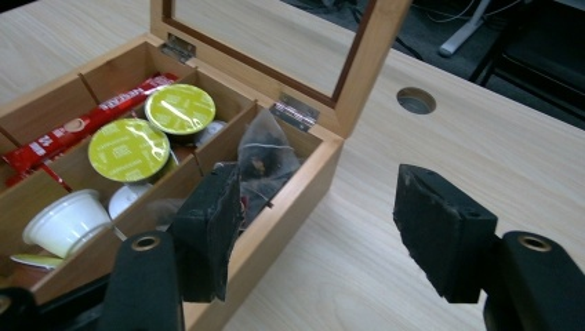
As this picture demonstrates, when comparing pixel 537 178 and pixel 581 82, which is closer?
pixel 537 178

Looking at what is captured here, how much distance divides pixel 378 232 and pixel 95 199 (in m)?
0.23

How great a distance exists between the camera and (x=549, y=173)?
321mm

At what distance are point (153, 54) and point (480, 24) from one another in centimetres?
198.4

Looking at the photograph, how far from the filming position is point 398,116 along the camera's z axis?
35.7 cm

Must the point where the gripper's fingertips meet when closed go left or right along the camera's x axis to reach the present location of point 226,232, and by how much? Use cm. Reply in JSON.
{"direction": "left", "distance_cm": 2.7}

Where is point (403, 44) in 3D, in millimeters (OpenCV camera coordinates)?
(584, -631, 1563)

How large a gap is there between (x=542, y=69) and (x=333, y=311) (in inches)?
37.91

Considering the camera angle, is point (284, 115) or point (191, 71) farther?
point (191, 71)

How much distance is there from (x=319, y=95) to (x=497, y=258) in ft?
0.61

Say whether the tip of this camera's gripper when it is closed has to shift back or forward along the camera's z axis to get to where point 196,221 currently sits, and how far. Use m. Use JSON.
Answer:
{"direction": "back", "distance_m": 0.044}

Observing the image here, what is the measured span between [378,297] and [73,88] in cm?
30.9

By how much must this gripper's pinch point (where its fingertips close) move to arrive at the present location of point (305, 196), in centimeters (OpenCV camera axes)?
(0.1, 1.6, 10.6)

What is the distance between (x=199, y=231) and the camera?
6.9 centimetres

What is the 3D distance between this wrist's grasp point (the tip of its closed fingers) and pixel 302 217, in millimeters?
145

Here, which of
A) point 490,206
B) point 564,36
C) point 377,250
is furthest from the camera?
point 564,36

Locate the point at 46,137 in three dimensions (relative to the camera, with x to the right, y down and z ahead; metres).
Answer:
(-0.195, -0.022, 0.235)

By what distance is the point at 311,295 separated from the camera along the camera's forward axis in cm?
23.4

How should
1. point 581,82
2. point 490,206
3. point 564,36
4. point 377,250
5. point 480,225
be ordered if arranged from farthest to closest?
point 564,36 → point 581,82 → point 490,206 → point 377,250 → point 480,225

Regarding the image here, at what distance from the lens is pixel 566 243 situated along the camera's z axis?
10.76 inches

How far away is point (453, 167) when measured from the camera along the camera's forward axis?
12.48 inches

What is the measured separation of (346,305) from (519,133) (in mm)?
297

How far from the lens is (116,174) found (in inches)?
8.18

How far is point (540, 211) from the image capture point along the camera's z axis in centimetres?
29.2

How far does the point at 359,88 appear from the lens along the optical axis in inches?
8.42

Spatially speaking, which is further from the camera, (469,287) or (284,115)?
(284,115)

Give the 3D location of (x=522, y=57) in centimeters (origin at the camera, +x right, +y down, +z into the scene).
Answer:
(65.4, -30.7, 84.5)
